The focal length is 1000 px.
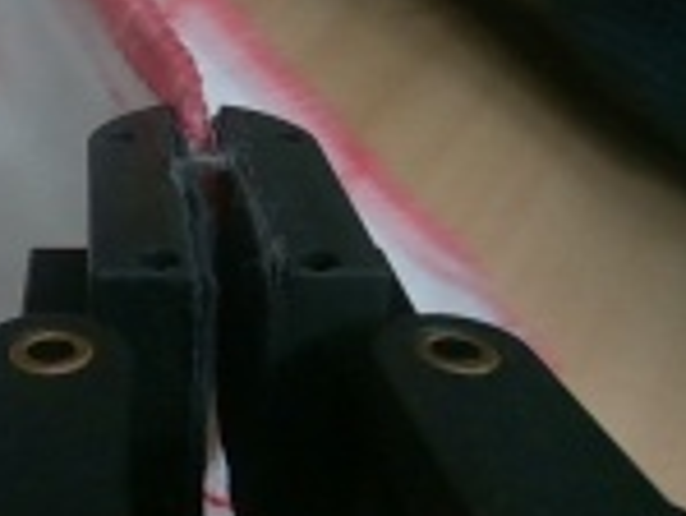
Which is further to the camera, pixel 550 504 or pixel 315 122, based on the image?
pixel 315 122

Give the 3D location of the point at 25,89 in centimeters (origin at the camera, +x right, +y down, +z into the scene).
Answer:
(-5.4, -2.9, 16.4)

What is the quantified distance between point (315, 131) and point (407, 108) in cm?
2.6

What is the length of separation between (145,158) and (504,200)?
0.134m

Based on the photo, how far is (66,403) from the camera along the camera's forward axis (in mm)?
64

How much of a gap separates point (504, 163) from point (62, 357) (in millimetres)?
164

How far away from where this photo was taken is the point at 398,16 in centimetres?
22.9

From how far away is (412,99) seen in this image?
0.718 feet

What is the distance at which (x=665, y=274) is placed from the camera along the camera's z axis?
236mm

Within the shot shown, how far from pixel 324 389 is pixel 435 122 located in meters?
0.146

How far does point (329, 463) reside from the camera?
0.081m

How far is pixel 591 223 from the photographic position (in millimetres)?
231

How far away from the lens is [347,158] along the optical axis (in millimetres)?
200

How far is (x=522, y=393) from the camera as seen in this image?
71mm

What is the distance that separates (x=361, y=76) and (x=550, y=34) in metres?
0.066

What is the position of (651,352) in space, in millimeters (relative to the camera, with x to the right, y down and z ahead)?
(59, 18, 221)

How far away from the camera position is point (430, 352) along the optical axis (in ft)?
0.247

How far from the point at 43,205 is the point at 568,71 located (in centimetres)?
14.5

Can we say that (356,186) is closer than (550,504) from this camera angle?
No

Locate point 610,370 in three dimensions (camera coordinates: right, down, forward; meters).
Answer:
(0.049, 0.021, 0.212)
